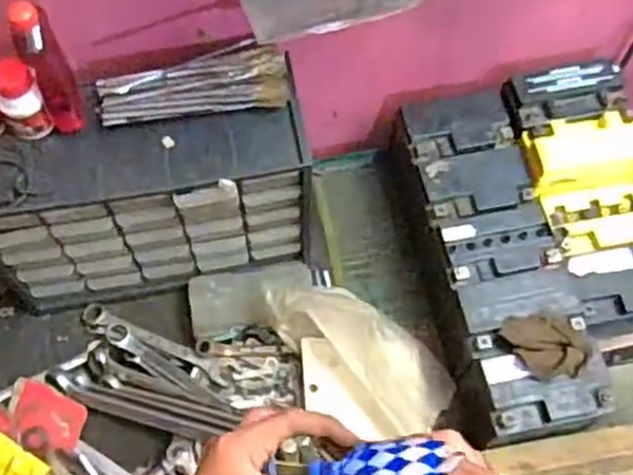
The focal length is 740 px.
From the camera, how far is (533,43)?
0.754 m

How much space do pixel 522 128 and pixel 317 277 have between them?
256 mm

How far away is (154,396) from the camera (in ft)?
2.317

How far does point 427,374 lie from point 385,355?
0.170 feet

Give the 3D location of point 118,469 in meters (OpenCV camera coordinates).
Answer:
(-0.189, 0.221, 0.692)

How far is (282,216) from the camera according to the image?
0.688 metres

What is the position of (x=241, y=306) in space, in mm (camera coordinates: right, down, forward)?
(-78, 71, 747)

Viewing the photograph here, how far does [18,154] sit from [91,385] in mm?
239

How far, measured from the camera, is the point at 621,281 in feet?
2.348

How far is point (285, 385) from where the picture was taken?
712mm

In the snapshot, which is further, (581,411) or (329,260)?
(329,260)

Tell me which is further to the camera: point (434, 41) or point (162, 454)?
point (434, 41)

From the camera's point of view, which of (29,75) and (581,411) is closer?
(29,75)

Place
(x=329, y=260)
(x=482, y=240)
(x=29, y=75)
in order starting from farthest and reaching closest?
1. (x=329, y=260)
2. (x=482, y=240)
3. (x=29, y=75)

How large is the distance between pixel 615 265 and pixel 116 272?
486 millimetres

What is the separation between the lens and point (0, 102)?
583 mm

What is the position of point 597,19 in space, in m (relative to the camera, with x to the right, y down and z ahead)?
(0.274, -0.212, 0.737)

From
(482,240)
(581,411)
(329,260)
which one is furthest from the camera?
(329,260)

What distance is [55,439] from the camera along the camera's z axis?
0.702 metres

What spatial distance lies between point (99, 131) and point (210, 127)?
0.095 meters

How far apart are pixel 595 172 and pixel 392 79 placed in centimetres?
22.6

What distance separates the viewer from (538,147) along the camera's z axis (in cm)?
72.9

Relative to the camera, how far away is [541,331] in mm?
658
